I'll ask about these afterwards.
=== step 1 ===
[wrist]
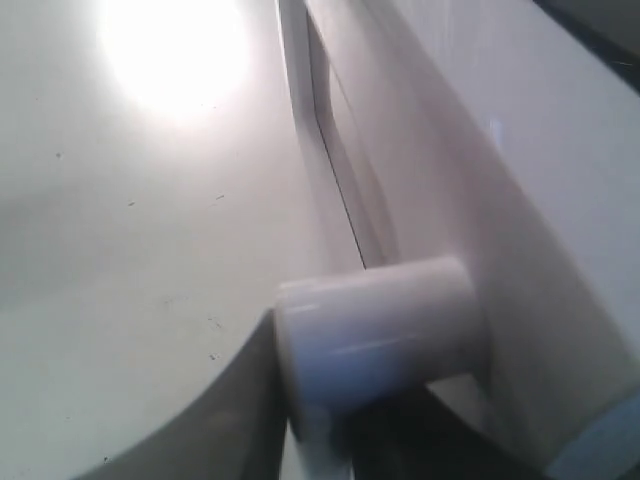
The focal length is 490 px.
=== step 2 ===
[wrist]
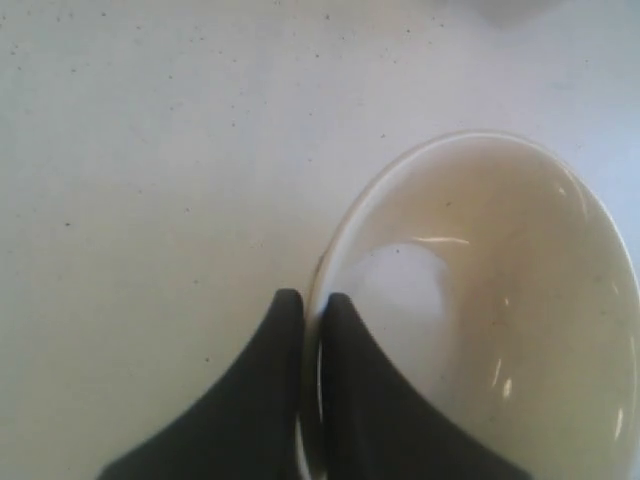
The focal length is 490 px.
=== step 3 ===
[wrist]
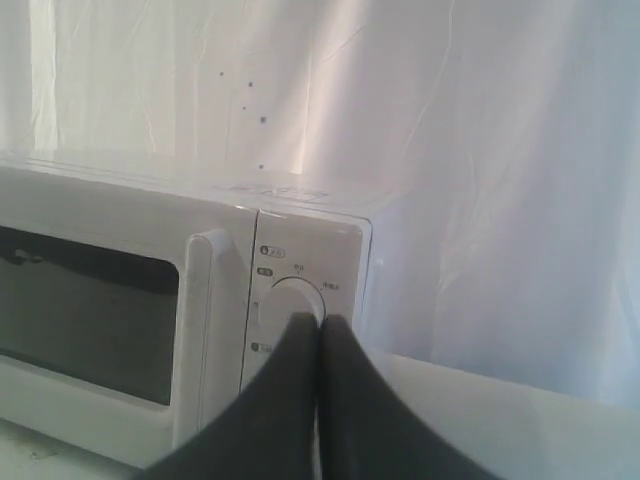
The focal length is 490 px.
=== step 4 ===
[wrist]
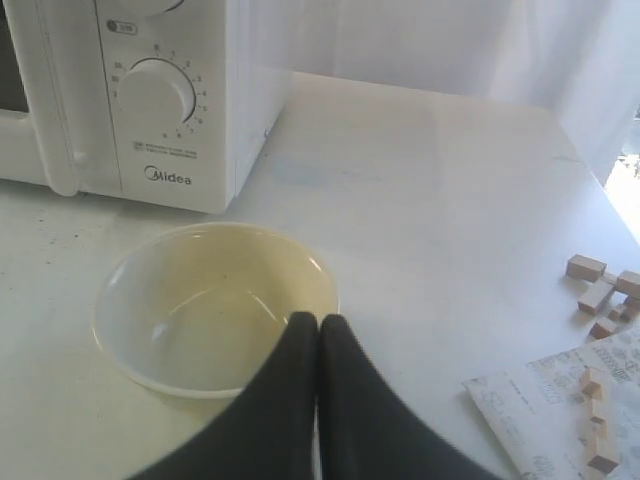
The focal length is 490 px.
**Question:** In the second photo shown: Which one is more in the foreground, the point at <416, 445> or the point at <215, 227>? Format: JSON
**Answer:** {"estimate": "point at <416, 445>"}

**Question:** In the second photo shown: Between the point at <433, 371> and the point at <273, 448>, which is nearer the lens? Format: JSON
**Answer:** {"estimate": "point at <273, 448>"}

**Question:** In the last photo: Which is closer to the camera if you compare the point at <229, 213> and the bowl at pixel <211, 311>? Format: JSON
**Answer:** {"estimate": "bowl at pixel <211, 311>"}

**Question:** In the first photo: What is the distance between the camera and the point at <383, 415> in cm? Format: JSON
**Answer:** {"estimate_cm": 7.5}

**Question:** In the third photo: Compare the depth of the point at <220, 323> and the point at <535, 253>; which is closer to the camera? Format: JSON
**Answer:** {"estimate": "point at <220, 323>"}

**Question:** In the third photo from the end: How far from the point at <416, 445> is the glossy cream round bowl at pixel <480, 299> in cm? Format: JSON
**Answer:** {"estimate_cm": 14.4}

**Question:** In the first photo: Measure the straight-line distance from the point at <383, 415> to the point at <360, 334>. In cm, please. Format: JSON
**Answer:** {"estimate_cm": 1.2}

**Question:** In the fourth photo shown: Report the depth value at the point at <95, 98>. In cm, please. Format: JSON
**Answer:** {"estimate_cm": 33.7}

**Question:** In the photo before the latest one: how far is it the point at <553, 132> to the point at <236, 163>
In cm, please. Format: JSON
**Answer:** {"estimate_cm": 49.5}

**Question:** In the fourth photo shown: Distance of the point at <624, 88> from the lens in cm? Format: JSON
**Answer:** {"estimate_cm": 69.2}

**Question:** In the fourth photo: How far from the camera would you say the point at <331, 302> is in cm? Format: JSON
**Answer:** {"estimate_cm": 28.3}

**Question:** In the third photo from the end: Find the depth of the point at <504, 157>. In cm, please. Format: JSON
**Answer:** {"estimate_cm": 16.4}

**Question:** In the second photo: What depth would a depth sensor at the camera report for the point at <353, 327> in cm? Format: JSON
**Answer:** {"estimate_cm": 10.7}

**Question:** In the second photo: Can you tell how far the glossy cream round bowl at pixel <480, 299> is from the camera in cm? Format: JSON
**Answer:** {"estimate_cm": 20.1}

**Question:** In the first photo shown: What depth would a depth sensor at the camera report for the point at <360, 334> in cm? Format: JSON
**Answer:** {"estimate_cm": 7.8}

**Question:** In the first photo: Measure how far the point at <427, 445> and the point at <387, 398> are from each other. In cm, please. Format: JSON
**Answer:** {"estimate_cm": 1.1}

